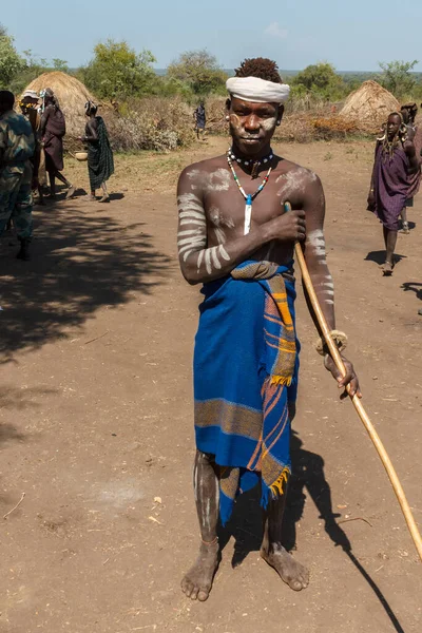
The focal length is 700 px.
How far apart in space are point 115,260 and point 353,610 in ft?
19.5

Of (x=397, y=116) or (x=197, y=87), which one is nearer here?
(x=397, y=116)

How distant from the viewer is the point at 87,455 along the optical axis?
4102mm

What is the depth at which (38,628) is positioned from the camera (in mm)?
2848

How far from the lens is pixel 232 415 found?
277 centimetres

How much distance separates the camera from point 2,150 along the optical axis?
7.34 metres

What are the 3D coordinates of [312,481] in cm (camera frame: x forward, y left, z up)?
(391, -57, -92)

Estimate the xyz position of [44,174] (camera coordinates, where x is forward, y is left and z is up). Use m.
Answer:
(12.54, 2.96, 2.53)

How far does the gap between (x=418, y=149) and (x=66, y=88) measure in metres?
12.7

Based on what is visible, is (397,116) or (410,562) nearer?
(410,562)

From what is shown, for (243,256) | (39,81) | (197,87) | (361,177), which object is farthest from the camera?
(197,87)

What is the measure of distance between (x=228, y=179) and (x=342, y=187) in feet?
38.5

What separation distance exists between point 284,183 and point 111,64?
1689 inches

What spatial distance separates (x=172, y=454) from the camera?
413 centimetres

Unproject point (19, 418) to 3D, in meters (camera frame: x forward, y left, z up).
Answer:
(4.48, 1.22, -0.65)

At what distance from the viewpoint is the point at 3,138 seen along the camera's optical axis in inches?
286

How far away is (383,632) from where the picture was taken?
9.32ft

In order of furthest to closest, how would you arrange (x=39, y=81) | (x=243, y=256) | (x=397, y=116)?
(x=39, y=81) > (x=397, y=116) > (x=243, y=256)

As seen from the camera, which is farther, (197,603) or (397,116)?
(397,116)

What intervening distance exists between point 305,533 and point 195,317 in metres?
3.19

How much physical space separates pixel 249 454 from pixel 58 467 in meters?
1.56

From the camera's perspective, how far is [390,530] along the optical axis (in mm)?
3500

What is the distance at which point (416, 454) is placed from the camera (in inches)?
165
